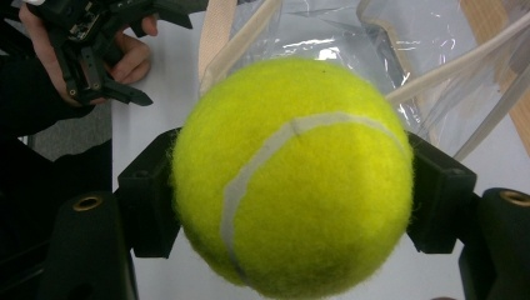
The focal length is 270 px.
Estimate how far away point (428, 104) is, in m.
0.34
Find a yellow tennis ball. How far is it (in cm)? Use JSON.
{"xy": [293, 153], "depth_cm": 5.7}
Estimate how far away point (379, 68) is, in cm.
35.8
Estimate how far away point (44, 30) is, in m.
0.26
